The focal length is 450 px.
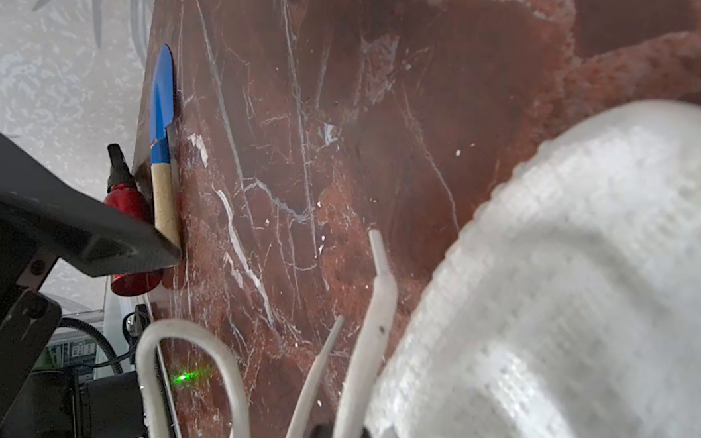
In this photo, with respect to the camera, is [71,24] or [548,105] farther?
[71,24]

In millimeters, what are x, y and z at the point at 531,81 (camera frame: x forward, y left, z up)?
(128, -52, 37)

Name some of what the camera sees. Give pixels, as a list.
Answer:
- laces [372,332]

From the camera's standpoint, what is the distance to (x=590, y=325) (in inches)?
3.67

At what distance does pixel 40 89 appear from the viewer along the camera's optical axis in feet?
1.751

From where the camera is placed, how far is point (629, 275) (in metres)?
0.086

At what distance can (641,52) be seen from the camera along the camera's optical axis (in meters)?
0.106

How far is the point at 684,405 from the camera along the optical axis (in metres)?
0.078

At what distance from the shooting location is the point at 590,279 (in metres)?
0.093

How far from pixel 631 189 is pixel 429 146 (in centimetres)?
8.5

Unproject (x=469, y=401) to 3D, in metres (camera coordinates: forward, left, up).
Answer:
(0.112, -0.028, -0.041)

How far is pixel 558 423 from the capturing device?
99 mm

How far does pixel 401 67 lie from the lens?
17.0 cm

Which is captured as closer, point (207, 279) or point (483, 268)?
point (483, 268)

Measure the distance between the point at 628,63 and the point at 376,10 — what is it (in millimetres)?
102

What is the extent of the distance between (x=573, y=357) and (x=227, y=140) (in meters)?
0.268

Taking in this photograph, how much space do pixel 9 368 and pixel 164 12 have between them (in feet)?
1.243

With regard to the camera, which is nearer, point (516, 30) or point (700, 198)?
point (700, 198)
